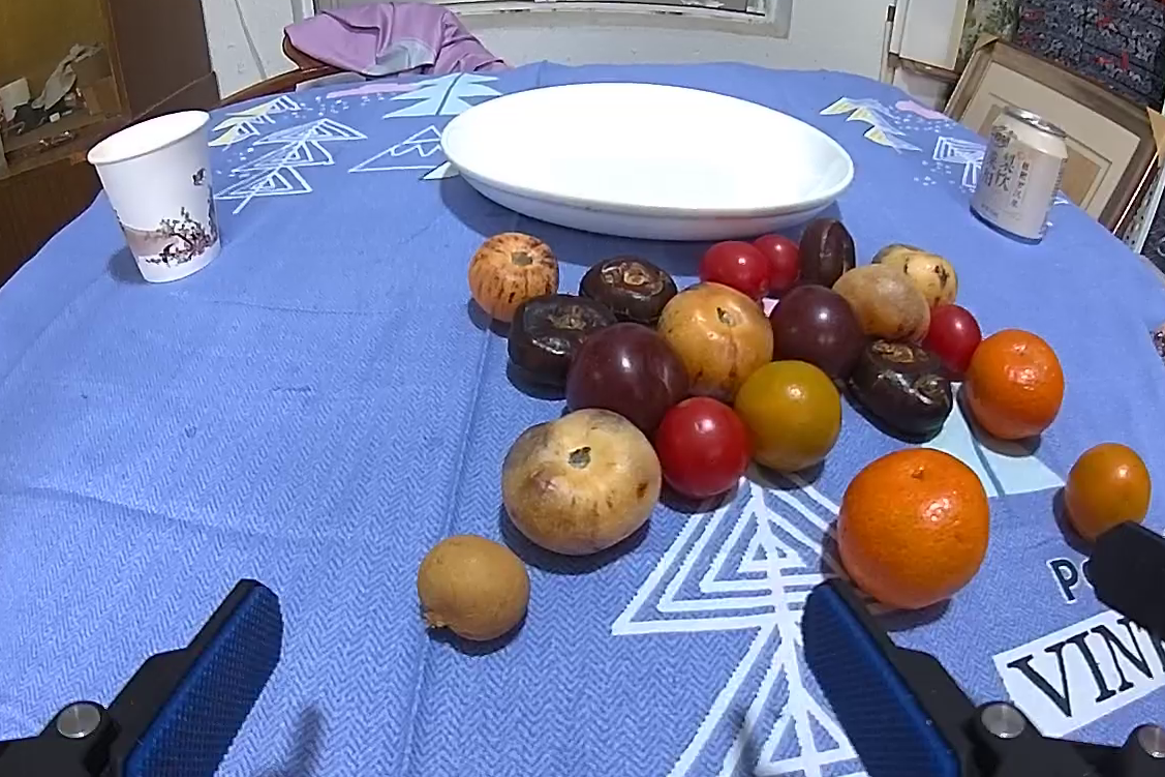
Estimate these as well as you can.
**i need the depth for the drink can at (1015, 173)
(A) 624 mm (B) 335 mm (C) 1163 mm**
(B)

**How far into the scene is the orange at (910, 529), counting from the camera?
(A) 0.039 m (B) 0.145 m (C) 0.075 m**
(B)

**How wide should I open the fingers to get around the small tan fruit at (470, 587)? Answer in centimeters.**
2.9 cm

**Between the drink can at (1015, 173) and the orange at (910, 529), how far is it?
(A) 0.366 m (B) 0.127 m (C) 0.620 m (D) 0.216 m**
(A)

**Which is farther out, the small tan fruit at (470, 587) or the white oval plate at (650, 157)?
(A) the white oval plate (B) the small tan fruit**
(A)

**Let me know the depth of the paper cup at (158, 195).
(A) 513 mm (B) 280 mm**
(B)

